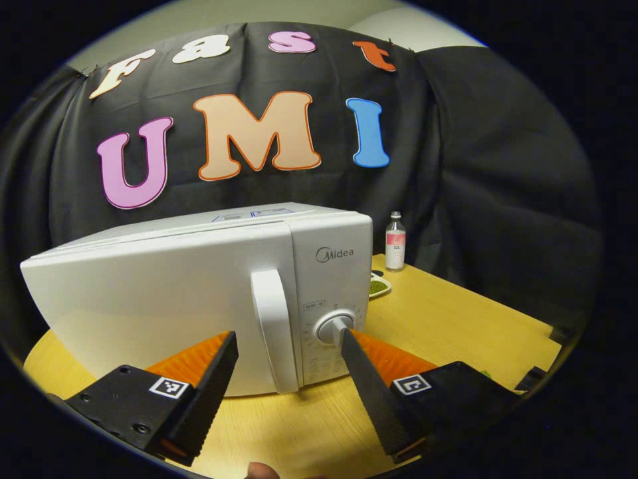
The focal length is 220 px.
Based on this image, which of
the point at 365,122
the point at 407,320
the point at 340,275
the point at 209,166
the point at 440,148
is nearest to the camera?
the point at 340,275

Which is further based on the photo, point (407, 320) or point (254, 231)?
point (407, 320)

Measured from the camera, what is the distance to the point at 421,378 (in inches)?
2.70

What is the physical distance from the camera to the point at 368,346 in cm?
11.6

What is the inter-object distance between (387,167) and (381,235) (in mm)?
272

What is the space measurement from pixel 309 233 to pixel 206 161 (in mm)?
503

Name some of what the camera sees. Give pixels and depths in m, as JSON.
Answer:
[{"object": "white microwave", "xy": [161, 305], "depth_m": 0.125}, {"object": "small bottle", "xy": [394, 241], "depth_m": 0.572}, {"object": "wooden table", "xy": [446, 320], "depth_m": 0.343}]

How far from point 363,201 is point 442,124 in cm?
57.2

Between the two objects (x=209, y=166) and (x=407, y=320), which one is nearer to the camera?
(x=407, y=320)

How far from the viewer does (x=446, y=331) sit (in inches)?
12.17

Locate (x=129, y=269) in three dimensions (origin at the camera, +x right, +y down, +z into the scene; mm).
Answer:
(-140, 25, 111)

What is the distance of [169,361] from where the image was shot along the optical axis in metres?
0.077

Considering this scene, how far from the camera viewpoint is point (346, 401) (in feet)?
0.622

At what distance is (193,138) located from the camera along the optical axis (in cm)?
45.3

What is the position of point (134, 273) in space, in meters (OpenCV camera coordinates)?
(-0.136, 0.029, 0.113)

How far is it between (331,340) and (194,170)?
55.9cm

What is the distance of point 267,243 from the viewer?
140 mm

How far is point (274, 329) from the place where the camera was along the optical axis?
132 mm
